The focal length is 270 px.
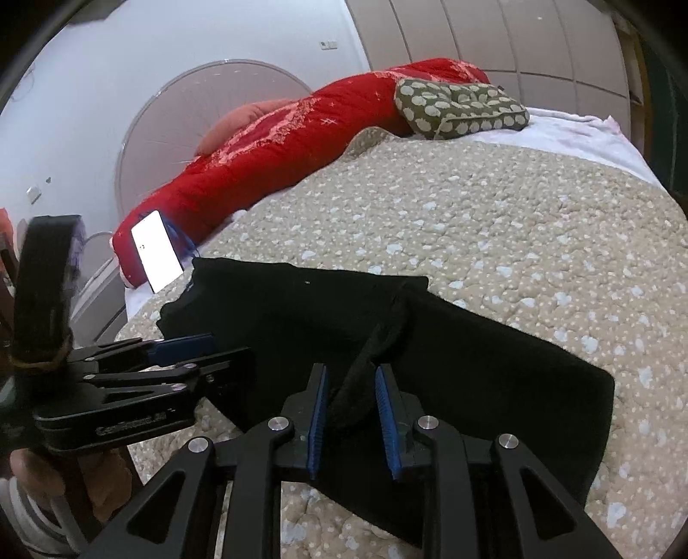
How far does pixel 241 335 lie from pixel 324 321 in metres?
0.080

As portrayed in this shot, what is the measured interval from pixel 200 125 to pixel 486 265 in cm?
154.6

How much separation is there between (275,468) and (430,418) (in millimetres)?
49

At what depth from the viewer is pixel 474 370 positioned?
0.407 feet

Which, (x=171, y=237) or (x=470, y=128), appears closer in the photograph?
(x=171, y=237)

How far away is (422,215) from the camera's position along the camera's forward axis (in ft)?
0.967

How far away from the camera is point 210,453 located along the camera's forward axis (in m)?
0.061

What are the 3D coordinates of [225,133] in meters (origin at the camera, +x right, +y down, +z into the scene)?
(-0.491, -0.694, 0.832)

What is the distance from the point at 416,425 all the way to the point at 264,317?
168 mm

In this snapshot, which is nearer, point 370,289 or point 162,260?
point 370,289

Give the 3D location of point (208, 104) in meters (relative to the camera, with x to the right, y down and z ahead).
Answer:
(-0.762, -1.111, 1.004)

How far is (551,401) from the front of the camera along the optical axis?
0.099 meters

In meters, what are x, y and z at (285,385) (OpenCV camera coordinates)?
(-0.040, 0.054, 0.168)

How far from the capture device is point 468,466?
5.6 cm

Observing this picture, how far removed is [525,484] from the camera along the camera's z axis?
0.048 metres

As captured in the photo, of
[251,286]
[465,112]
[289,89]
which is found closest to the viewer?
[251,286]

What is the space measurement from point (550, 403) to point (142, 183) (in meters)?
1.568

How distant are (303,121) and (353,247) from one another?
0.476 metres

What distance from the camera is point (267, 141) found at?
0.512m

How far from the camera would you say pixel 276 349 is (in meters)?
0.189

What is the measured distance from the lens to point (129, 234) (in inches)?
15.22

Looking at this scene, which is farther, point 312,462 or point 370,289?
point 370,289

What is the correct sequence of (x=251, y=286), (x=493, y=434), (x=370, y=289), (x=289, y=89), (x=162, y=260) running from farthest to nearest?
(x=289, y=89) > (x=162, y=260) > (x=251, y=286) > (x=370, y=289) > (x=493, y=434)
